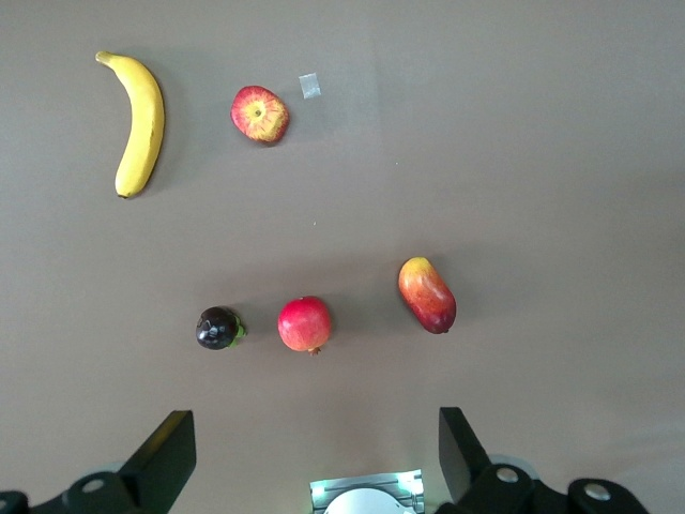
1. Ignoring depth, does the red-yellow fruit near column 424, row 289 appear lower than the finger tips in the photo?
No.
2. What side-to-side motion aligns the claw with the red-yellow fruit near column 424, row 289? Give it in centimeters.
Best guess: 12.1 cm right.
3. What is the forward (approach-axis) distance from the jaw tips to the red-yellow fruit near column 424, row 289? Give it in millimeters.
It's 428 mm.
